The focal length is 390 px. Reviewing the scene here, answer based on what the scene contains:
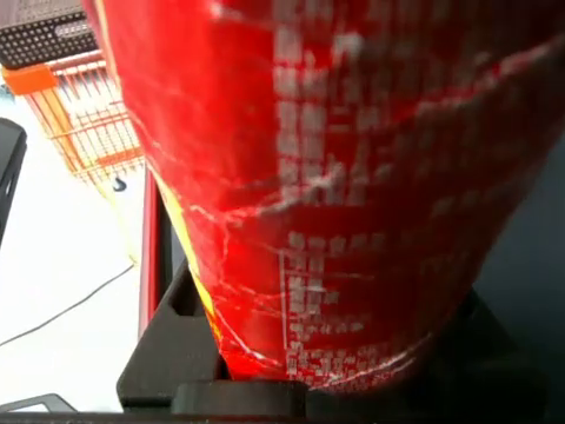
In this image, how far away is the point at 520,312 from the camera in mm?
184

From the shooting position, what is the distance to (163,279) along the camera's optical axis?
0.208m

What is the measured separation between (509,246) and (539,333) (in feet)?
0.159

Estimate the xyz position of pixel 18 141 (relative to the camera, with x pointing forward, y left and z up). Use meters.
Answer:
(0.448, 0.308, 0.082)

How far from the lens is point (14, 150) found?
43.9 cm

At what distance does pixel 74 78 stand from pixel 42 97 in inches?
2.71

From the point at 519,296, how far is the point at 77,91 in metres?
0.776

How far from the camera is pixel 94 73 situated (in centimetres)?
69.5

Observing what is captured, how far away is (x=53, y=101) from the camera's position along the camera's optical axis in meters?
0.715

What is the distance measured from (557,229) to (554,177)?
0.044 metres

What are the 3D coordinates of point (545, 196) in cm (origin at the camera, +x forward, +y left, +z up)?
(22.7, -15.5, 0.9)

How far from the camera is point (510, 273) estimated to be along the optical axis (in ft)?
0.648

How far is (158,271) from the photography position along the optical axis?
211 mm

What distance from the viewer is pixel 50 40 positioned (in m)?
0.646

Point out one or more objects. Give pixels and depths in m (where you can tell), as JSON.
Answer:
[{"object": "orange cart", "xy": [61, 106], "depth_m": 0.731}, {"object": "shorter can", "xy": [356, 187]}]
